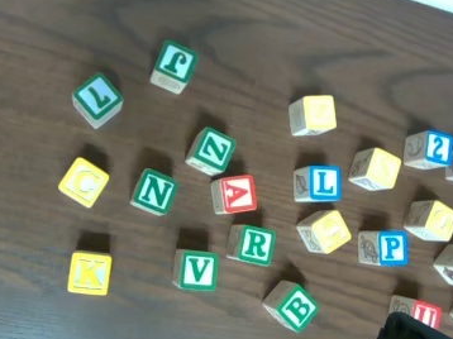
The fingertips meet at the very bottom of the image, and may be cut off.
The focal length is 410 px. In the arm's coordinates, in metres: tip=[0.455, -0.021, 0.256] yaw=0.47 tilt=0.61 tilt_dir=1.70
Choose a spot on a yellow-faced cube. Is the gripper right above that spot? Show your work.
Yellow-faced cube: at (82, 184)
Spot straight below the gripper: (108, 269)
Gap right in the picture ≈ -0.021 m
Gap up in the picture ≈ 0.065 m
Picture right, in the arm's axes = (cos(yaw), sin(yaw)) = (cos(0.47), sin(0.47)) = (0.892, 0.453)
Picture up, in the arm's axes = (-sin(yaw), cos(yaw)) = (-0.453, 0.892)
Move = gap right · picture right + gap up · picture up = -0.021 · (0.892, 0.453) + 0.065 · (-0.453, 0.892) = (-0.048, 0.048) m
Target = tip + move = (0.455, -0.021) + (-0.048, 0.048) = (0.407, 0.027) m
Distance to move = √((-0.048)² + 0.048²) = 0.068 m
Lined up (within 0.02 m)? 0.068 ≥ 0.02, so no
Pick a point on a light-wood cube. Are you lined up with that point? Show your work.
Light-wood cube: at (432, 218)
Spot straight below the gripper: (108, 269)
Gap right in the picture ≈ 0.299 m
Gap up in the picture ≈ 0.045 m
Picture right, in the arm's axes = (cos(yaw), sin(yaw)) = (cos(0.47), sin(0.47)) = (0.892, 0.453)
Picture up, in the arm's axes = (-sin(yaw), cos(yaw)) = (-0.453, 0.892)
Move = gap right · picture right + gap up · picture up = 0.299 · (0.892, 0.453) + 0.045 · (-0.453, 0.892) = (0.246, 0.176) m
Target = tip + move = (0.455, -0.021) + (0.246, 0.176) = (0.701, 0.155) m
Distance to move = √(0.246² + 0.176²) = 0.302 m
Lined up (within 0.02 m)? 0.302 ≥ 0.02, so no
